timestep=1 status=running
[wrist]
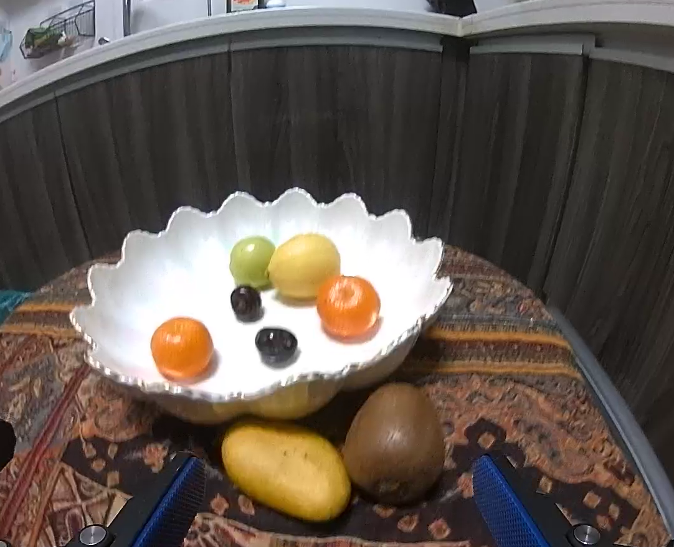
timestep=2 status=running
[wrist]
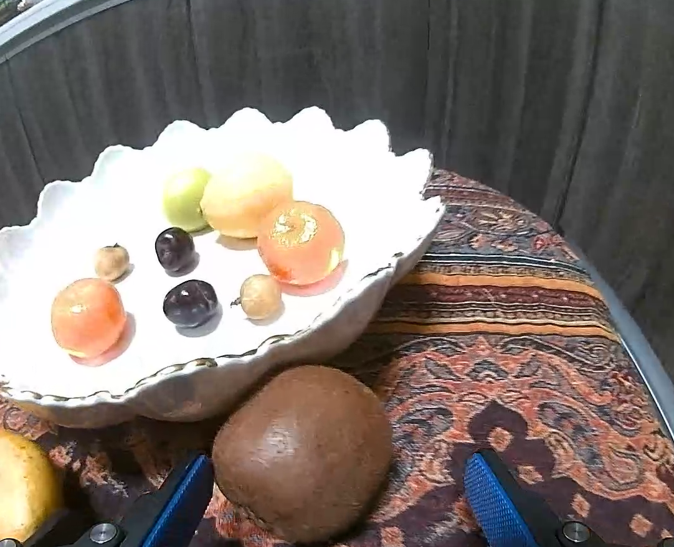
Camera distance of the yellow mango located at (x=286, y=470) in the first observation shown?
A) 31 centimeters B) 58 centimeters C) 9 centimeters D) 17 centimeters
D
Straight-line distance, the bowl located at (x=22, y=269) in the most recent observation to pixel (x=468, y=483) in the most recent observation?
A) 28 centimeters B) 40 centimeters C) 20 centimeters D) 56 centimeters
A
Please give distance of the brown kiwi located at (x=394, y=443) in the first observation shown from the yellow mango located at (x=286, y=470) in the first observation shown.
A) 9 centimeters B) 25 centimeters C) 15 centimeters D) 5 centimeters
D
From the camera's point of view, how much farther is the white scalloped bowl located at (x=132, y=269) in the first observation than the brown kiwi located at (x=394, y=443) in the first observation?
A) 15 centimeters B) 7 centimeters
A
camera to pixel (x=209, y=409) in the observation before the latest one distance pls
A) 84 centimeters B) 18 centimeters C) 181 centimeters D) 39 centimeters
B
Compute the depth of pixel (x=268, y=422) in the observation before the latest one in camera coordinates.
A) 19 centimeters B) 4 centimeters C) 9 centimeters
A
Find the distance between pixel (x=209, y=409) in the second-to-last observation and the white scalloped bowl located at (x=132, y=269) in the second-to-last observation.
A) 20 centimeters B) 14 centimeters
A
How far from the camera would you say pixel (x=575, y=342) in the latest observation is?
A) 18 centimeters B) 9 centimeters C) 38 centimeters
A
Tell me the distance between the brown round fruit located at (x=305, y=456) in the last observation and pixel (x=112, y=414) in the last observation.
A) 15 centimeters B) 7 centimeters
B
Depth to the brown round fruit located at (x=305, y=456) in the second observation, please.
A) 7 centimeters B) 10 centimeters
B
